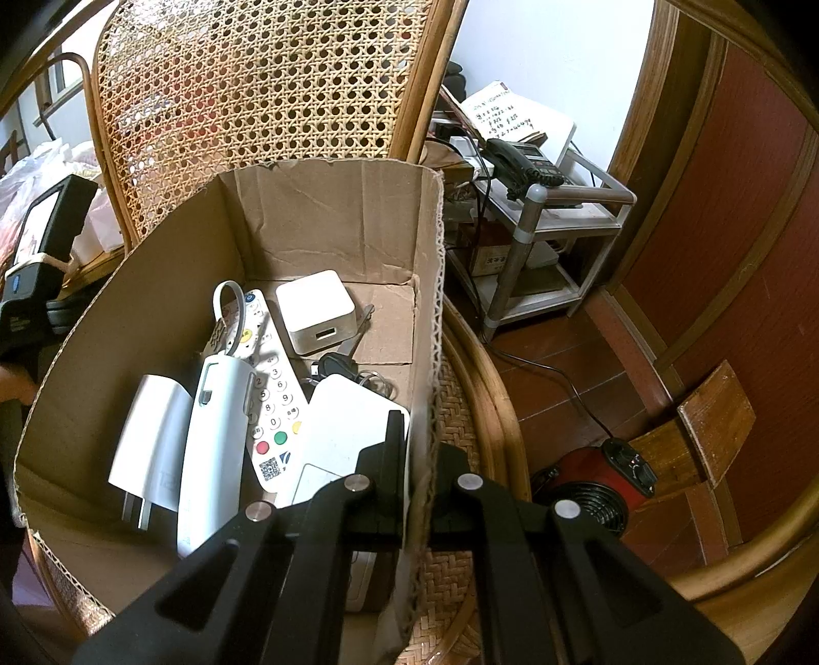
**Question:** If the cardboard box located at (x=260, y=227) were pushed to the right in the image, would it end up nearer the photo's centre?
**Answer:** yes

**Question:** If someone looks at a mirrored copy of this photo, which side, left or right, should they search for the cardboard box located at (x=260, y=227)?
**Answer:** right

